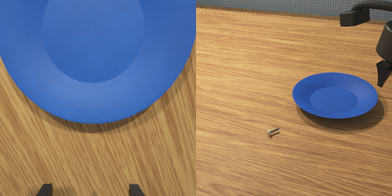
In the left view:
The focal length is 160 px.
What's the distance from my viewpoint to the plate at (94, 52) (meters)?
Approximately 0.157 m
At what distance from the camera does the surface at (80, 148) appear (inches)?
Approximately 7.4 in
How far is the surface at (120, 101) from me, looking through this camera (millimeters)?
Approximately 156 mm
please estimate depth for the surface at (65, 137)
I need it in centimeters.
Approximately 18.4 cm
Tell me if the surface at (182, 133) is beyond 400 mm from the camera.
No
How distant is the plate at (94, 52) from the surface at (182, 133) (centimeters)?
Approximately 12.9 cm
